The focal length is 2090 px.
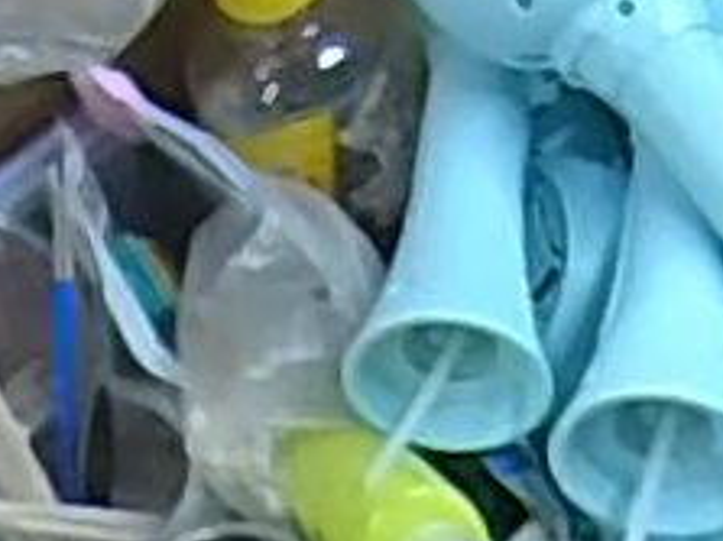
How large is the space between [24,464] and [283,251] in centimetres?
8.9

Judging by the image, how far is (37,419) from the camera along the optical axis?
1.789 feet

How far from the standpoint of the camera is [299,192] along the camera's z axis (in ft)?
1.889

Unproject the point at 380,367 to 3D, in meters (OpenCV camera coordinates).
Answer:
(0.005, 0.024, 0.521)

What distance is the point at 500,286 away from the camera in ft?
1.704

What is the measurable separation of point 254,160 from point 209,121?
27mm

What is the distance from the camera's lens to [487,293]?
519mm

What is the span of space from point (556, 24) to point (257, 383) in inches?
4.70

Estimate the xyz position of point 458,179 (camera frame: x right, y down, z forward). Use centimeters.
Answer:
(2.5, -2.4, 54.3)

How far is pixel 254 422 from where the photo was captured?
539 millimetres

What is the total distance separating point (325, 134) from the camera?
0.573 metres

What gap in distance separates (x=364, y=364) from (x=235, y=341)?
45 millimetres

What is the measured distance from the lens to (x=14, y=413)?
540 mm

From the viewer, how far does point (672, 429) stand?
1.615ft

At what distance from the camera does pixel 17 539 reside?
1.747 ft

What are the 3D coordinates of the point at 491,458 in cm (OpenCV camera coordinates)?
(3.2, 4.7, 52.4)
